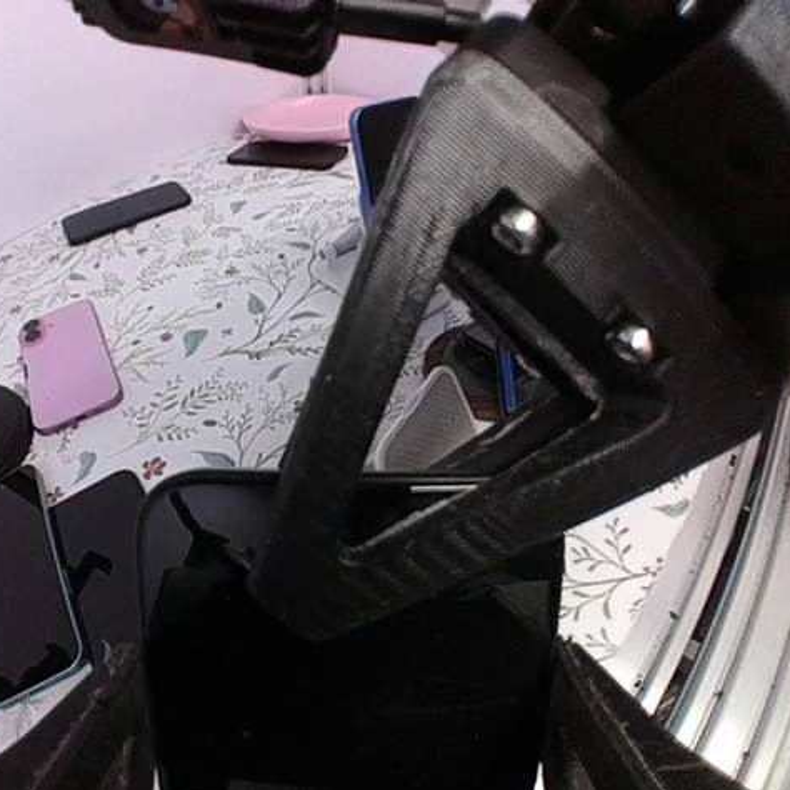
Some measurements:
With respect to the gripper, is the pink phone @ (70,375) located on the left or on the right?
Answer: left
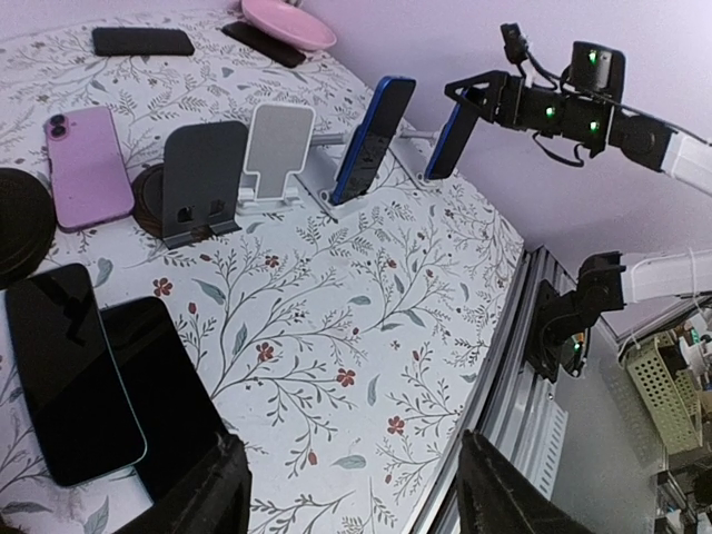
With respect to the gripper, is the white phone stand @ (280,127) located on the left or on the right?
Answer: left
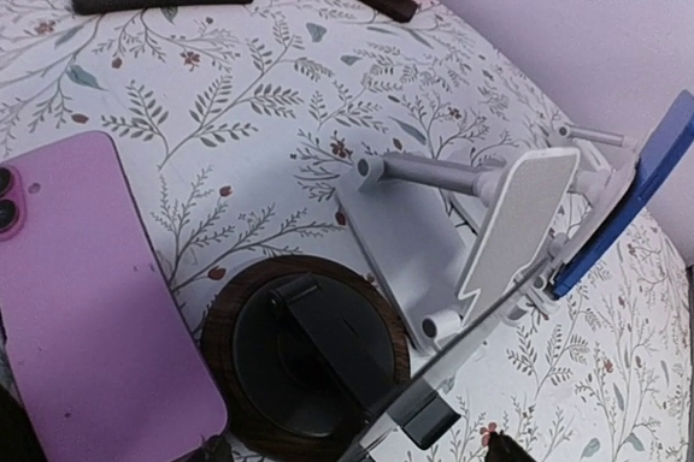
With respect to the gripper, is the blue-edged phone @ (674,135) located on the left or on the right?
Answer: right
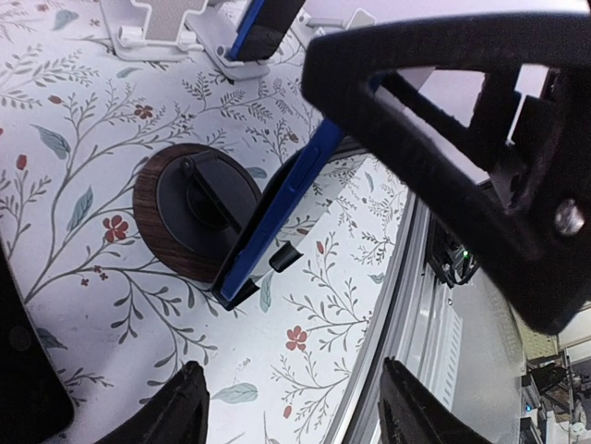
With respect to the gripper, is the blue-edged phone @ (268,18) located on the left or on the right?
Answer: left
